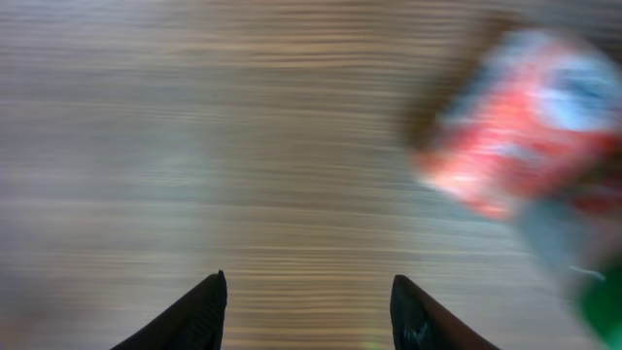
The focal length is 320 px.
> What's the planar correction from the current tool axis to the green lid at (601,300)? (in cm) Format: JSON Count right and down as positive.
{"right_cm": 11.2, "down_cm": 2.3}
> What forward distance along the approach axis separates the fingertips from the green lid at (601,300)? (in cm) Format: JSON
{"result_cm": 1.8}
